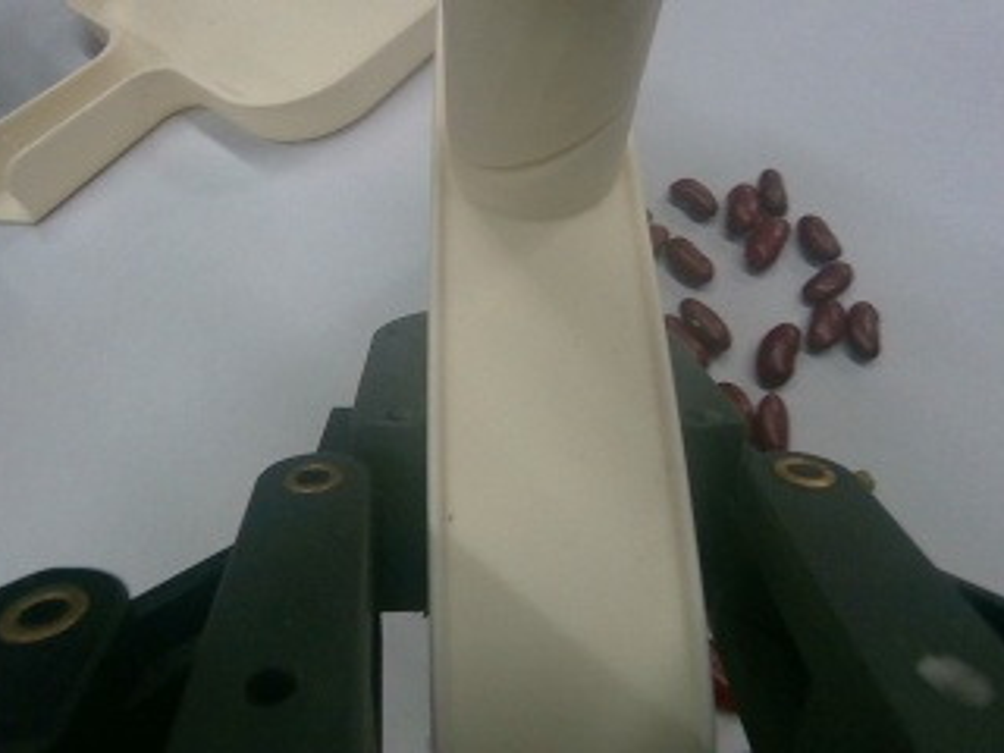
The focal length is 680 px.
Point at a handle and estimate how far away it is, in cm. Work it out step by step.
Location: (29, 161)
Edge pixels: (42, 98), (96, 175)
Size in pixels = √((96 - 42)² + (175 - 98)²) = 94 px
True size ≈ 3.4 cm
Distance from the camera = focal length · true size / size in pixels = 680 · 3.4 / 94 = 24.6 cm
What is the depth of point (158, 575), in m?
0.163
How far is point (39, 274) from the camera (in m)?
0.226
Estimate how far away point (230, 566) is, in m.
0.061
